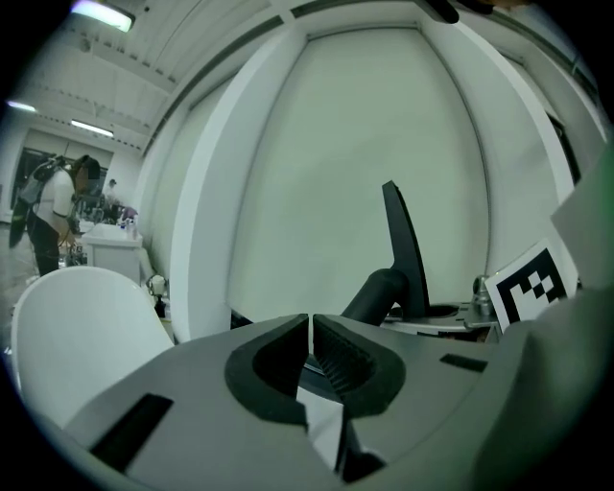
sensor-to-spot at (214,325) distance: 19.8 inches
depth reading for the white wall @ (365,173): 14.3 inches
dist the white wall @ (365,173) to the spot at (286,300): 17.5 inches
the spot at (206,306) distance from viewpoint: 18.6 inches
